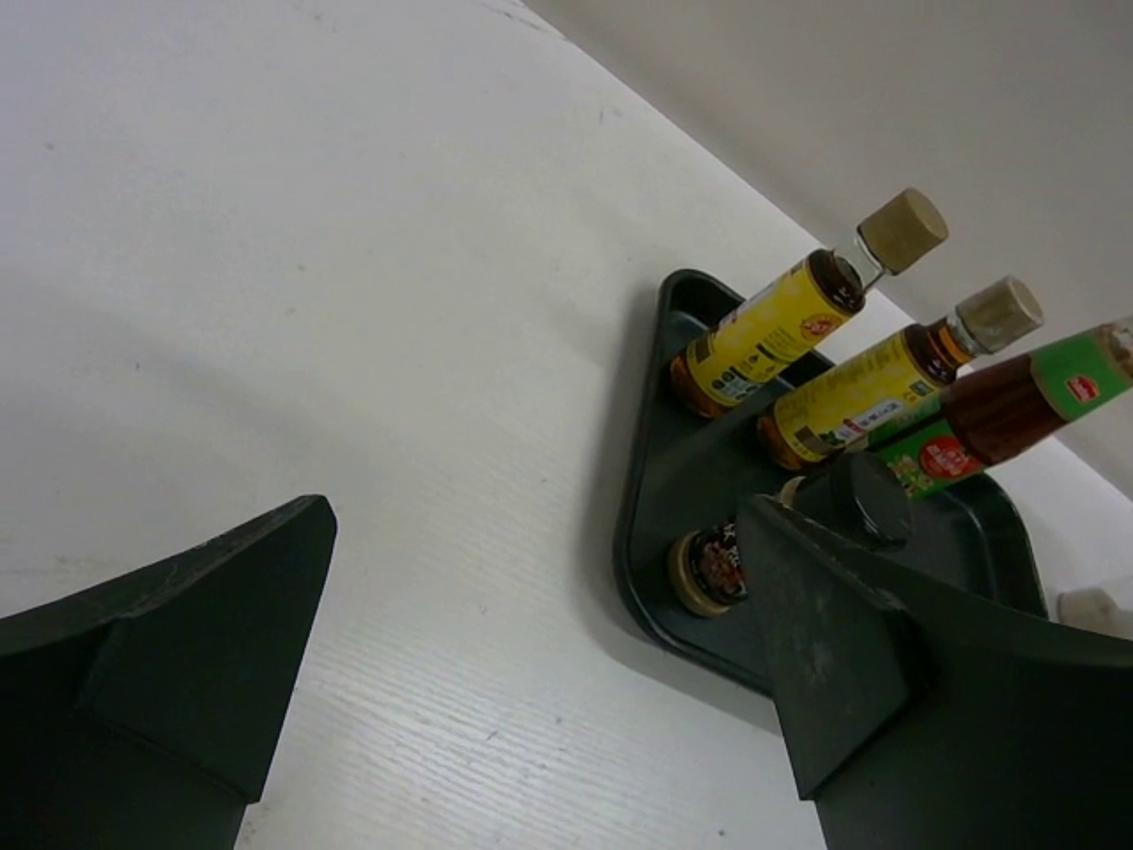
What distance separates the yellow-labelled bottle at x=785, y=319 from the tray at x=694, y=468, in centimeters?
As the crow flies, the yellow-labelled bottle at x=785, y=319 to the tray at x=694, y=468 is 9.1 cm.
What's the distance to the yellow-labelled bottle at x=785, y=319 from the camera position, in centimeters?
The z-distance from the camera to the yellow-labelled bottle at x=785, y=319 is 33.4 cm.
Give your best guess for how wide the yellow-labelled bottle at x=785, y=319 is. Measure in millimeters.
From the image, the width of the yellow-labelled bottle at x=785, y=319 is estimated at 36 mm.
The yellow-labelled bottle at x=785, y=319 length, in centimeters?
Measured end to end, the yellow-labelled bottle at x=785, y=319 is approximately 15.3 cm.
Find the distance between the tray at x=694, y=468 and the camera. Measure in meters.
Along the camera's viewing axis, the tray at x=694, y=468 is 0.374 m out.
